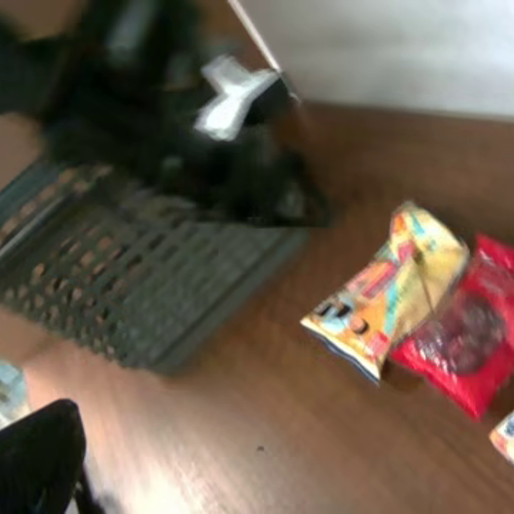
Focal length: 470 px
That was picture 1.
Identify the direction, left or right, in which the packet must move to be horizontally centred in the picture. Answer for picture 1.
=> Left
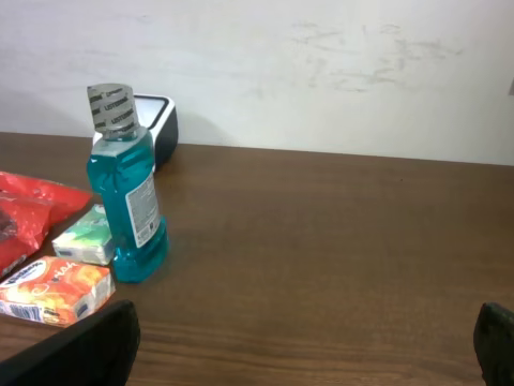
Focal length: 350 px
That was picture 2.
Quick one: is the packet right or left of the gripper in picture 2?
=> Left
